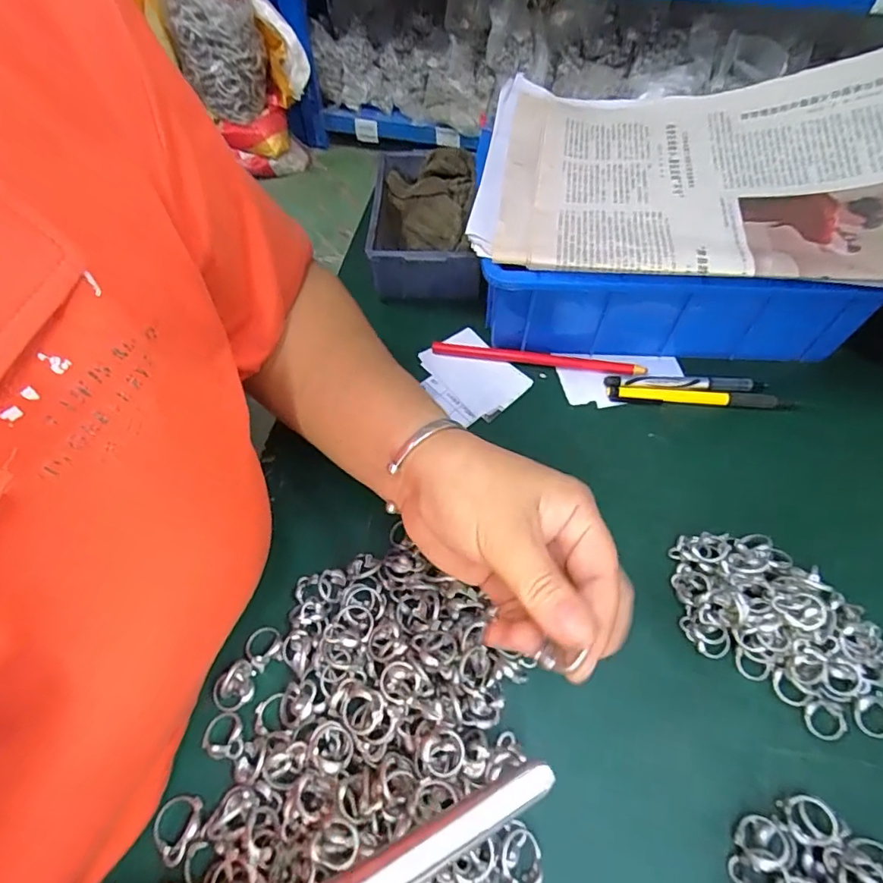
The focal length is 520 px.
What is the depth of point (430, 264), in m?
0.433
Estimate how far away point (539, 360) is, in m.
0.410
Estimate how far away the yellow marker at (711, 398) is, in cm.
39.1
